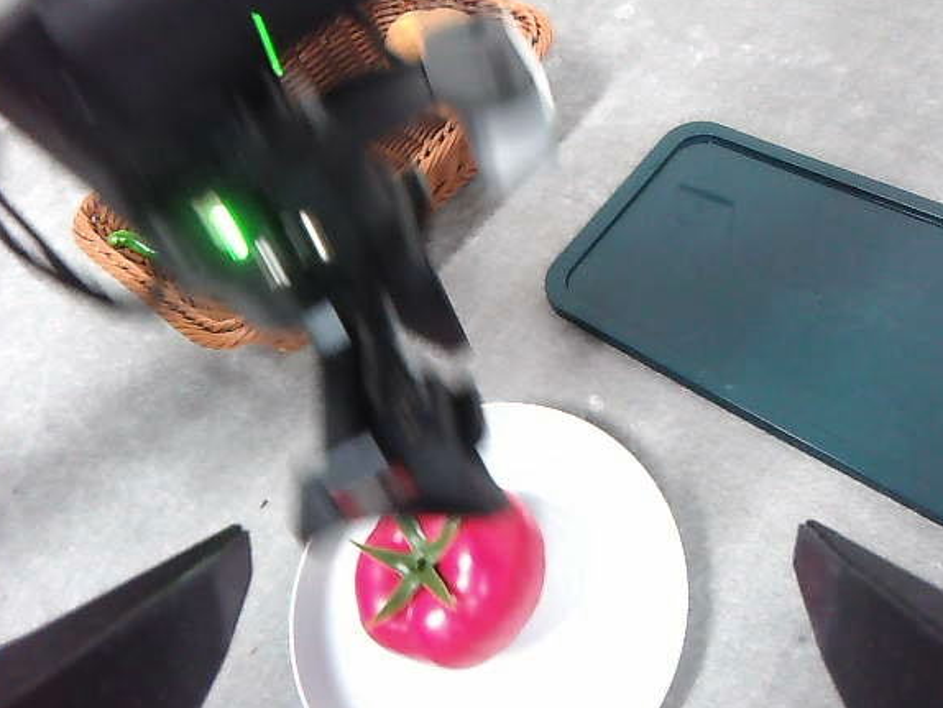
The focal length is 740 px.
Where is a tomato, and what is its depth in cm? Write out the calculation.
Pixel: (449, 585)
Edges: (359, 604), (542, 571)
Apparent span = sqrt((542 - 359)^2 + (604 - 571)^2) = 186 px
True span: about 7.8 cm
Depth = focal length * true span / apparent span = 740 * 7.8 / 186 = 31.0 cm
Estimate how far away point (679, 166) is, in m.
0.46
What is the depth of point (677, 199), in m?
0.45
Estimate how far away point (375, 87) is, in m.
0.20
